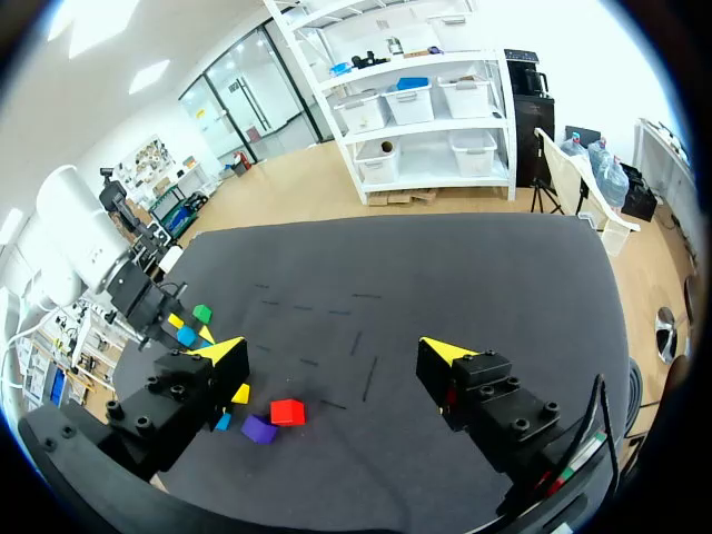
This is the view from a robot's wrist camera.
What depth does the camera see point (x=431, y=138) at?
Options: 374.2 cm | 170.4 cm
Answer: 170.4 cm
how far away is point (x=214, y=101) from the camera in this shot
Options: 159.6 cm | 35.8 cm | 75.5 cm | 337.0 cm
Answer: 337.0 cm
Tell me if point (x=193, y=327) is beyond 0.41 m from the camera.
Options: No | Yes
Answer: No
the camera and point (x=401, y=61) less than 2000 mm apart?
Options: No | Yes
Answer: Yes
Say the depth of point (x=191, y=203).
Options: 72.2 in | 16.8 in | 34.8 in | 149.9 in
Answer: 149.9 in
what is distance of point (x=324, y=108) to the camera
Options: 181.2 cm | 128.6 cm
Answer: 128.6 cm
